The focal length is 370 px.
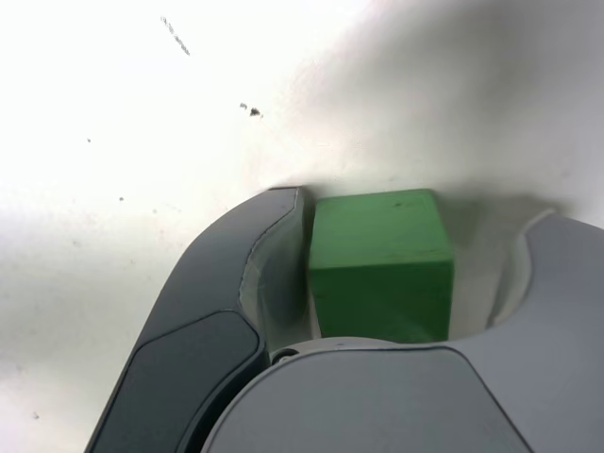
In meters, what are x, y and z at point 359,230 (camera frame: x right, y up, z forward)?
(0.019, -0.001, 0.114)

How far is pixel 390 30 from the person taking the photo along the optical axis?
10.2 cm

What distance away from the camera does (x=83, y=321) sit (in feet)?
0.634

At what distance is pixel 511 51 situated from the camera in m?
0.102

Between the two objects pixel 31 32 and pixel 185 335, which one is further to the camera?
pixel 31 32

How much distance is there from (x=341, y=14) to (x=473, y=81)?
0.043 meters

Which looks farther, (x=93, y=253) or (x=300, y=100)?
(x=93, y=253)

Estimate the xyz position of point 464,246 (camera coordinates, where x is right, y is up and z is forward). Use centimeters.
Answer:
(6.4, -0.8, 14.2)

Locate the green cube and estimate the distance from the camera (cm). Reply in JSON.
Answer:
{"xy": [380, 265], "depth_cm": 10.0}

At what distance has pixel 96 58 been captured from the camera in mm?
114

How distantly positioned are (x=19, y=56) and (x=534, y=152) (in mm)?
168

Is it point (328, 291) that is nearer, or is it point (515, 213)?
point (328, 291)

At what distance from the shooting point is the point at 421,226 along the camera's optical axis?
0.362 ft

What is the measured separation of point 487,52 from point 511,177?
0.043 metres

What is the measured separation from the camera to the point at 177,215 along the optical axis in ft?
0.481

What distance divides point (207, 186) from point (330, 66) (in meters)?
0.061

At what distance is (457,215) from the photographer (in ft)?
0.440

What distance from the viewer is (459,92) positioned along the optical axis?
110mm
